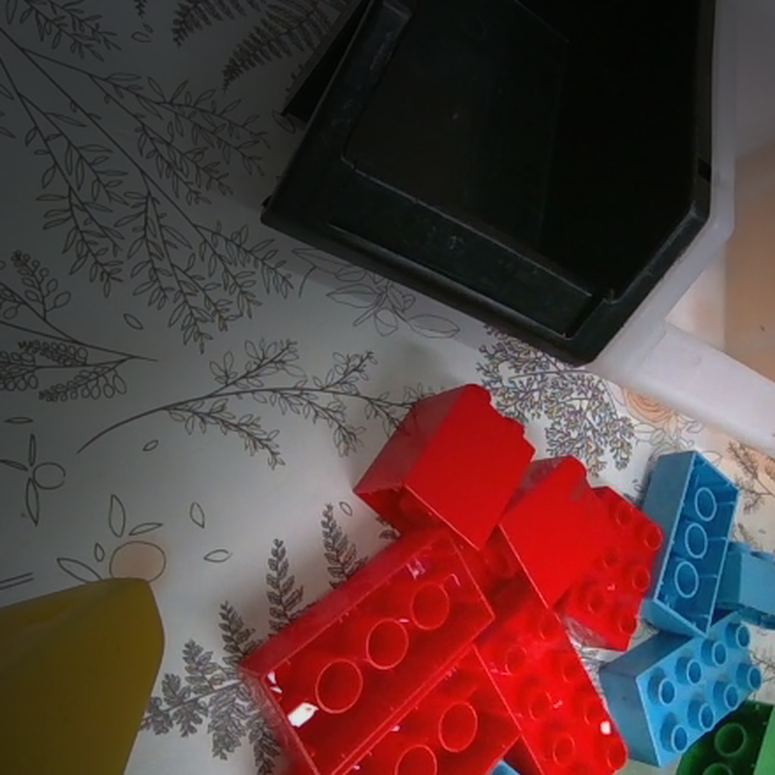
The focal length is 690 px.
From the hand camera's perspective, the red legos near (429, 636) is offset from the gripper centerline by 8 centimetres down.
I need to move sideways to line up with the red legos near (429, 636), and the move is 2 centimetres left.
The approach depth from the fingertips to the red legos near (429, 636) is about 7 centimetres.
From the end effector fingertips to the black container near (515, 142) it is 23 centimetres.
